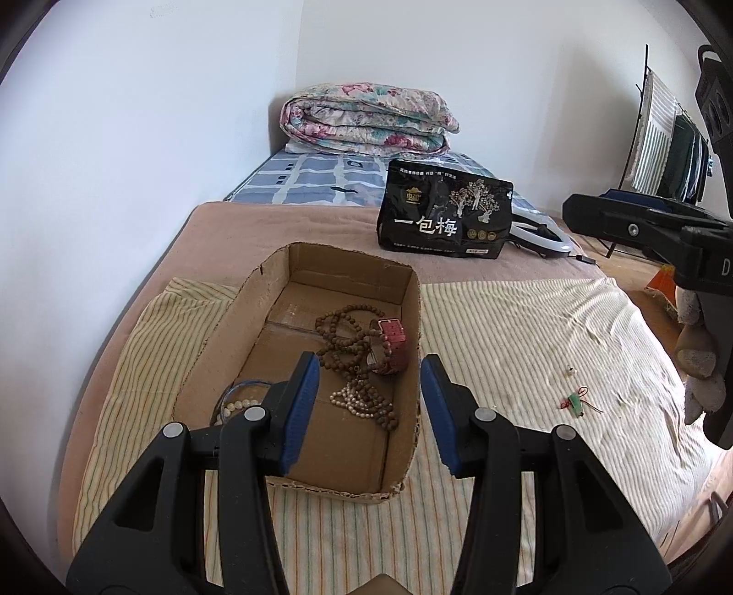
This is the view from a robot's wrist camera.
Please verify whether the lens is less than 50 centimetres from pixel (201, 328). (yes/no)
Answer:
Yes
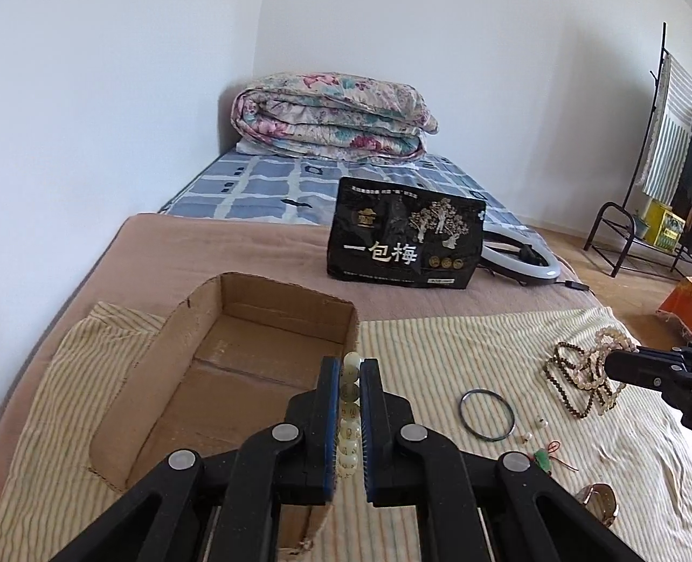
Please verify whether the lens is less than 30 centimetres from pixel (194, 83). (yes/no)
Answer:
No
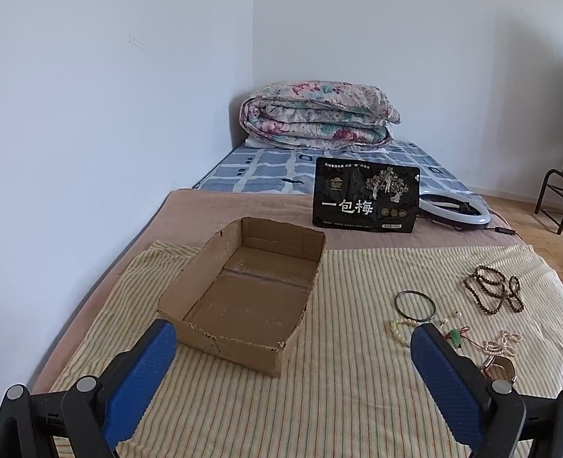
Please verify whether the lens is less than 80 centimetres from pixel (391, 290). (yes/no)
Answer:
Yes
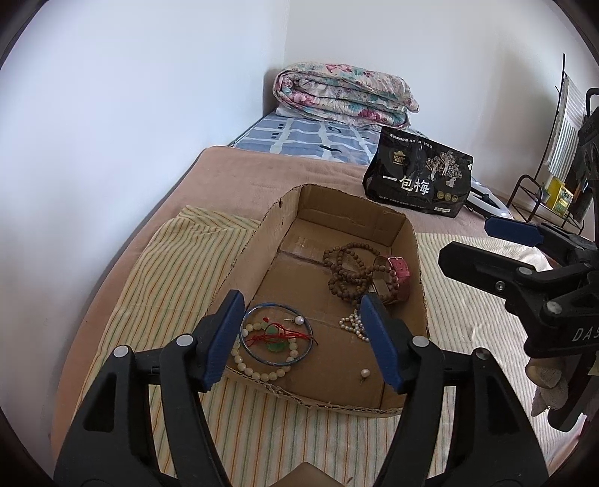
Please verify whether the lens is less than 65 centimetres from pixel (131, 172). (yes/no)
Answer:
Yes
